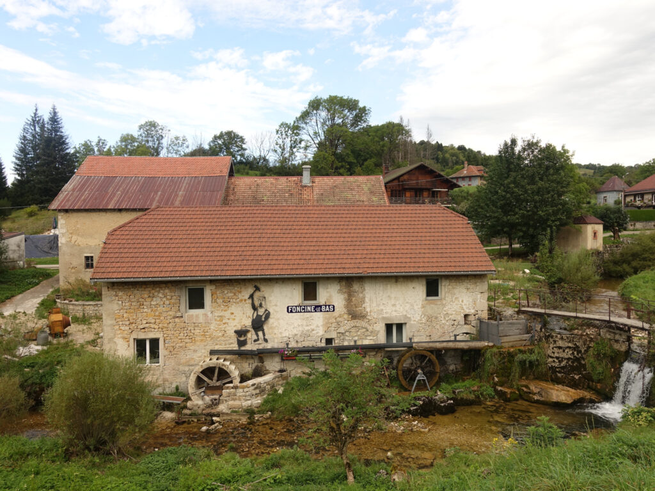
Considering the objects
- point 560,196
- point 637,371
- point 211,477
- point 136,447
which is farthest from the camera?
point 560,196

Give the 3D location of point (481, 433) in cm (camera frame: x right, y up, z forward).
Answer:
(407, -499, 1086)

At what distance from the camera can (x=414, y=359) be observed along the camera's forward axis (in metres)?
13.6

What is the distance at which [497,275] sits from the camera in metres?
23.0

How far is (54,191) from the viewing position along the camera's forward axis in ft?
146

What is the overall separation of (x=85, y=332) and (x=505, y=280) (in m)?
20.5

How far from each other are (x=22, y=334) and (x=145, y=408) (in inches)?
411

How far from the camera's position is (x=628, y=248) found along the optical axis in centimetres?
2692

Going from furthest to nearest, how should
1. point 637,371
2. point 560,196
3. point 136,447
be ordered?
point 560,196 > point 637,371 > point 136,447

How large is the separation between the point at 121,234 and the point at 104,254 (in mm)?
971

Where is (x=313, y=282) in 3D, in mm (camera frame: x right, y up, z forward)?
(-454, -1235, 13531)

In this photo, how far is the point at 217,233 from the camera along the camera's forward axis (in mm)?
14141

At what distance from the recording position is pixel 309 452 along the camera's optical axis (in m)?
9.87

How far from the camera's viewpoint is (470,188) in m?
56.7

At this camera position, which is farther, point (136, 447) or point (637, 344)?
point (637, 344)

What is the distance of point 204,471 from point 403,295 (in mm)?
8044

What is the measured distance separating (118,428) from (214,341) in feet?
13.8

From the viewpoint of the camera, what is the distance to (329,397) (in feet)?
26.3

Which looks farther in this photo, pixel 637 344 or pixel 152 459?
pixel 637 344

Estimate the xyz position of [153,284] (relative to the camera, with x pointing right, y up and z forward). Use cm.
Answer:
(-543, -123, 1282)

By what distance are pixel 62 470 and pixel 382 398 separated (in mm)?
6596

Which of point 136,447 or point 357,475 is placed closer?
point 357,475

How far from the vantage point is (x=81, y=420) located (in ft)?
29.3
